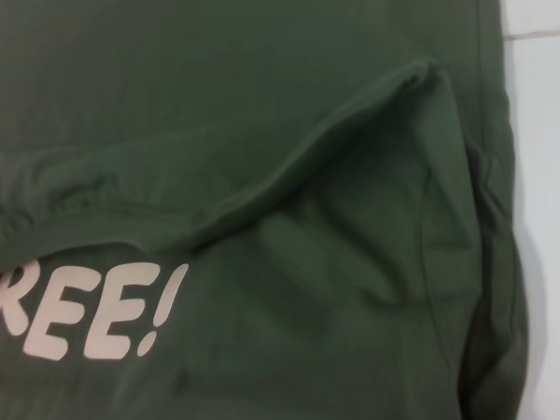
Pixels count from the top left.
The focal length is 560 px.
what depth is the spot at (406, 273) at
The spot at (406, 273) sits 10.2 inches from the camera.

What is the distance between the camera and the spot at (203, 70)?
The distance from the camera to the spot at (203, 70) is 15.0 inches.

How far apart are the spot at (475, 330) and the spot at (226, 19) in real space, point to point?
A straight line from the spot at (475, 330) to the spot at (226, 19) would be 10.7 inches long.

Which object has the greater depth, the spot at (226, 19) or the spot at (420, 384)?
Of the spot at (226, 19) and the spot at (420, 384), the camera is farther from the spot at (226, 19).

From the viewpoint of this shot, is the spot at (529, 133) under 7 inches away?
No

